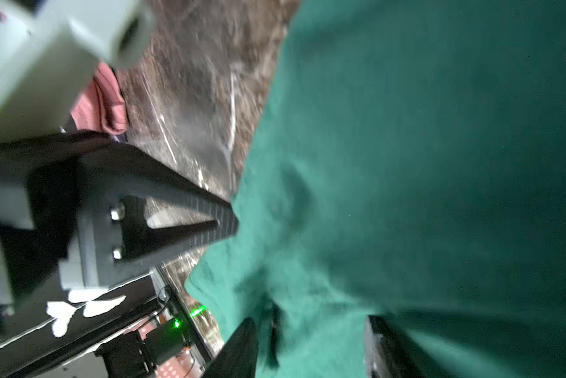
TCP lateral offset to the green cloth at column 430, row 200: Right by 3.6 cm
